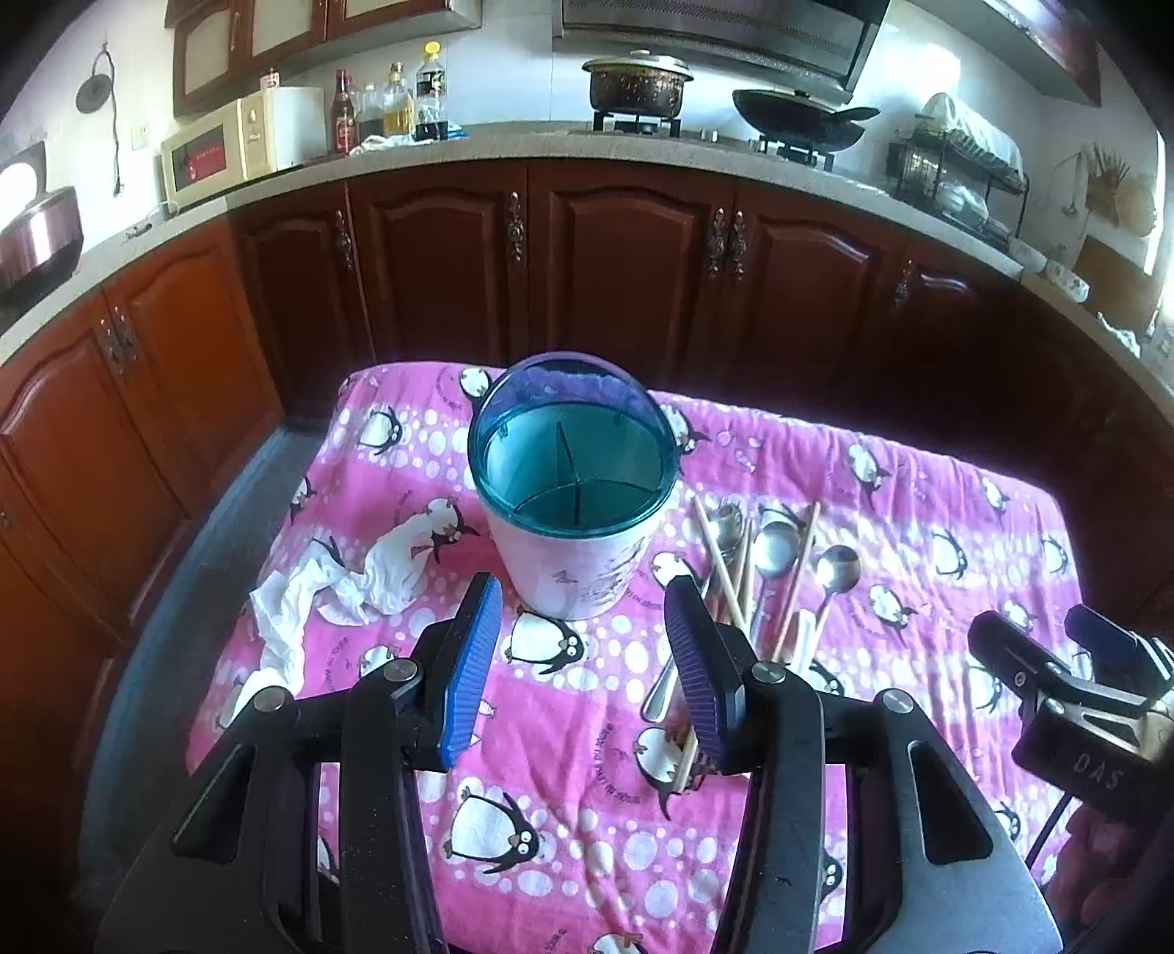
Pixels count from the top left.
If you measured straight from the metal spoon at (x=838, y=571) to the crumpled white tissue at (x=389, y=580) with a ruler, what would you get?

35.6cm.

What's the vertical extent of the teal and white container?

13.3cm.

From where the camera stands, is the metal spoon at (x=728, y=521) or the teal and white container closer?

The teal and white container.

